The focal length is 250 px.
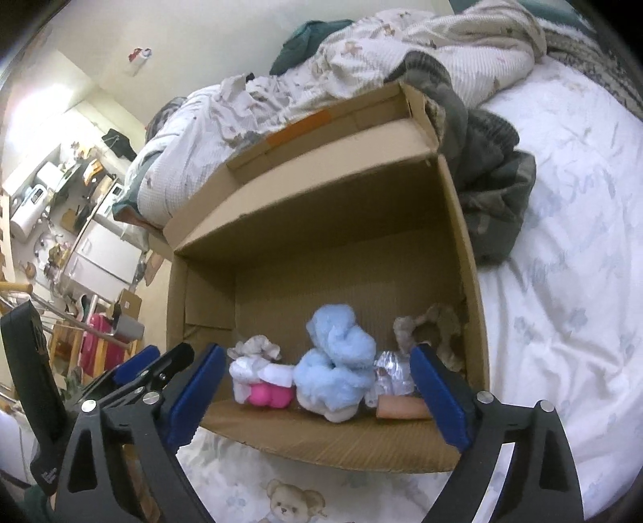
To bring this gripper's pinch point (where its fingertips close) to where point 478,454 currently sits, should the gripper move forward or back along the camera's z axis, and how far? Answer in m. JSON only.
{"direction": "back", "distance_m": 0.086}

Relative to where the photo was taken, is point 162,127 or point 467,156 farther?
point 162,127

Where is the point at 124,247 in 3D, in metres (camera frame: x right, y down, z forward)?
(-2.201, -0.356, 2.142)

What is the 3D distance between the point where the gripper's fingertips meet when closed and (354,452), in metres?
0.081

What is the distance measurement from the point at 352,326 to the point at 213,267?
0.673 feet

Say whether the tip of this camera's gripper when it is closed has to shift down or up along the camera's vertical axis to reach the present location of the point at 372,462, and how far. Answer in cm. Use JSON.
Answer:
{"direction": "down", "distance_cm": 7.4}

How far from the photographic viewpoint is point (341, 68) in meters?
0.317

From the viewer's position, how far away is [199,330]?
0.269 meters

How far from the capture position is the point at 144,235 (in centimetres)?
73.3

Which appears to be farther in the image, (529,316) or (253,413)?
(253,413)

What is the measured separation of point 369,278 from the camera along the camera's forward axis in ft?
0.790

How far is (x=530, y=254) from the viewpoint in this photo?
0.179 m

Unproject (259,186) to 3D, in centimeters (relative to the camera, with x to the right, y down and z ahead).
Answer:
(-6.9, -10.5, 26.4)

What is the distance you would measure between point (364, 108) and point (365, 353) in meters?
0.281

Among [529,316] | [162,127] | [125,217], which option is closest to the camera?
[529,316]

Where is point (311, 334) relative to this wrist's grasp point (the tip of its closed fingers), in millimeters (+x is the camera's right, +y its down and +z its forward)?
(-8, 13, 88)

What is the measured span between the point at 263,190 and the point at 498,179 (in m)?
0.231

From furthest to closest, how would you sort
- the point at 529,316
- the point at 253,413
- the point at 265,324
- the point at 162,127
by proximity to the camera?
the point at 162,127, the point at 265,324, the point at 253,413, the point at 529,316

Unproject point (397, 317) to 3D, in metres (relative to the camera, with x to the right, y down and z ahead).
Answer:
(0.071, 0.035, 0.218)

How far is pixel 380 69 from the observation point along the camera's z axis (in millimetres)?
277

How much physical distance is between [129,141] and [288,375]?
366.3 centimetres

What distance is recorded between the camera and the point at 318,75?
1.832 ft

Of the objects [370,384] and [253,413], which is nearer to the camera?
[370,384]

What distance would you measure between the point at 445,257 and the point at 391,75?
0.242 meters

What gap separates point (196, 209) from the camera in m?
0.296

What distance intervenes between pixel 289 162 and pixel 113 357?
5.682ft

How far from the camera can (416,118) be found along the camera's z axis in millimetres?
205
